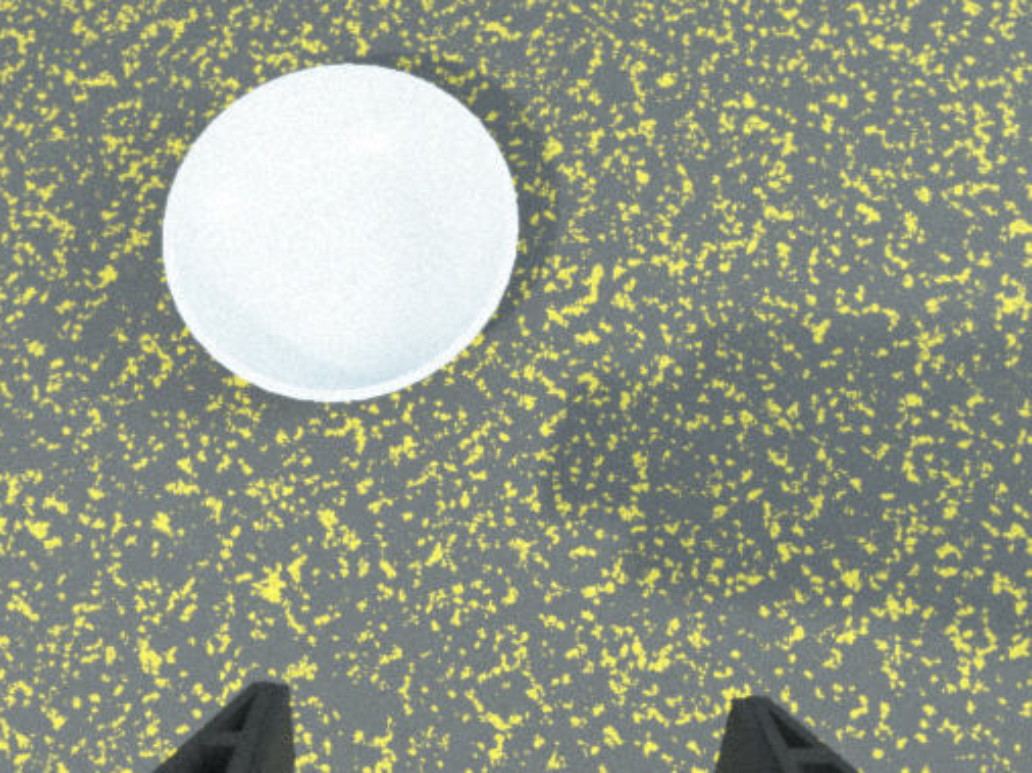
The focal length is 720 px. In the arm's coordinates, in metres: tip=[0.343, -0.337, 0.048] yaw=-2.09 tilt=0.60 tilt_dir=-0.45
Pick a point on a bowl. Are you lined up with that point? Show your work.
Bowl: at (339, 233)
Going straight down, the gripper lands at: (500, 638)
Error right in the image ≈ -0.054 m
Error up in the image ≈ 0.122 m
Image right, in the arm's axes = (cos(yaw), sin(yaw)) = (cos(-2.09), sin(-2.09)) = (-0.496, -0.868)
Image up, in the arm's axes = (-sin(yaw), cos(yaw)) = (0.868, -0.496)
Move = error right × image right + error up × image up = -0.054 × (-0.496, -0.868) + 0.122 × (0.868, -0.496) = (0.133, -0.014) m
Target = tip + move = (0.343, -0.337) + (0.133, -0.014) = (0.476, -0.351) m
Length of the move = √(0.133² + (-0.014)²) = 0.134 m
Lined up (within 0.02 m)? 0.134 ≥ 0.02, so no
